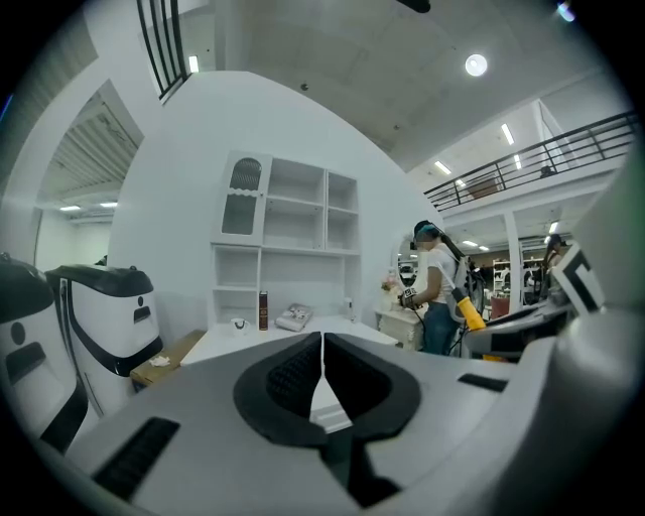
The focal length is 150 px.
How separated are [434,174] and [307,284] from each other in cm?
748.7

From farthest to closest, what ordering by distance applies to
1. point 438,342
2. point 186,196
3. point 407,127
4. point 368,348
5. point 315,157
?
point 407,127 → point 315,157 → point 186,196 → point 438,342 → point 368,348

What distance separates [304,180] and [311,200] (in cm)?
17.7

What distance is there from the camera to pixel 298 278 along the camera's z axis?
119.1cm

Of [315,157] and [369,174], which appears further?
[369,174]

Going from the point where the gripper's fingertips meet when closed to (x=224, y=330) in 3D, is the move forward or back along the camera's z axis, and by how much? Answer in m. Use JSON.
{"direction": "forward", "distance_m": 0.649}

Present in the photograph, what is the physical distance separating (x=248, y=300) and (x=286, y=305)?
0.291 m

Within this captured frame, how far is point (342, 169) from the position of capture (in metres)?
1.429

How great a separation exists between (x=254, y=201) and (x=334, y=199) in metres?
0.740

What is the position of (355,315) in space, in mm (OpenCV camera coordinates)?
(259, 452, 1112)

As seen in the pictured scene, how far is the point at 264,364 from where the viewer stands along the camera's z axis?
0.205 ft

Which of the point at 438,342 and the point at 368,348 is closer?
the point at 368,348

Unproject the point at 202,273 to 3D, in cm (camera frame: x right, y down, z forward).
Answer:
(-87.6, 12.1, 94.8)

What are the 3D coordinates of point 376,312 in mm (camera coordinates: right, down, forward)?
(552, 562, 1435)

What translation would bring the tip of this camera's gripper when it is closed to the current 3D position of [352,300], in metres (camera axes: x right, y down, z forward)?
(0.229, 0.284, 1.029)

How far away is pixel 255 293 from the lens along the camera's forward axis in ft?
3.475

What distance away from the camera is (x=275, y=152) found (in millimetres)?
1189

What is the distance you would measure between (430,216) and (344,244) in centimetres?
169.6

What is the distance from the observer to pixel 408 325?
1071mm

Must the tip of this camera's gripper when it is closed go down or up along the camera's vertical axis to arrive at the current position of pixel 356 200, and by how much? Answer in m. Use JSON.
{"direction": "up", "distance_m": 0.519}

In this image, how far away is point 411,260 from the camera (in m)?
1.723

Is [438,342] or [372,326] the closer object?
[438,342]

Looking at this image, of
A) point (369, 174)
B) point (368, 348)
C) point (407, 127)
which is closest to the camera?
point (368, 348)

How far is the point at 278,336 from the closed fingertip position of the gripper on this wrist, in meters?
0.813

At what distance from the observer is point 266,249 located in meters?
0.953

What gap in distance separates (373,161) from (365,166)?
19.1 cm

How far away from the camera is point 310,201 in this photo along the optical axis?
1262 millimetres
